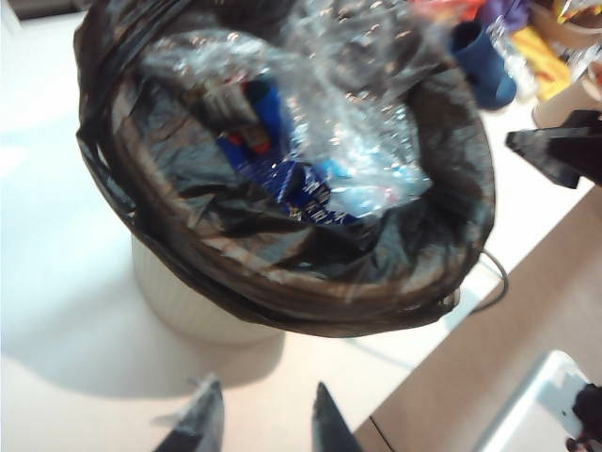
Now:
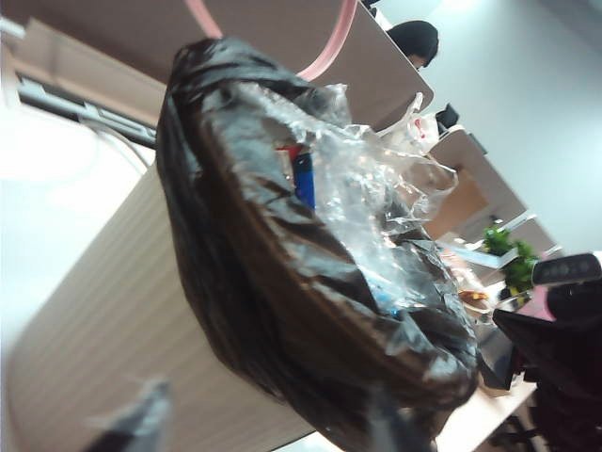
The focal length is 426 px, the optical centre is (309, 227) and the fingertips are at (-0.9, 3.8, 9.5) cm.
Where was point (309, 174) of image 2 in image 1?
[270, 95]
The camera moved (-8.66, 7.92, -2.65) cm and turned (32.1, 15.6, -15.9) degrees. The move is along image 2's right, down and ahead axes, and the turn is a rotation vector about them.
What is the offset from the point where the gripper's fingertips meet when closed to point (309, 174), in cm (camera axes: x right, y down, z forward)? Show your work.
Match in image 1: (270, 95)
Lens distortion: small
Without the rotation = (270, 95) rotated by (-32.1, -15.6, 15.9) degrees = (153, 315)
Shift in x = 153 − 309 = -156 px
Pixels from centre = 153 − 309 = -156 px
Depth = (focal length × move right − pixels from centre × move ahead) / shift = (426 × (-8.66) − (-156) × (-2.65)) / (-156) = (-3689.16 − 413.4) / (-156) = -4102.56 / (-156) = 26.3 cm
Right of the camera = (x − centre x) × depth / focal length = (309 − 309) × 26.3 / 426 = 0.0 cm
Down from the camera = (y − centre y) × depth / focal length = (174 − 227) × 26.3 / 426 = -3.3 cm
From the fingertips = (right, down, depth) − fingertips = (0.0, -3.3, 26.3) − (-0.9, 3.8, 9.5) = (0.9, -7.1, 16.8) cm
Between the fingers? no
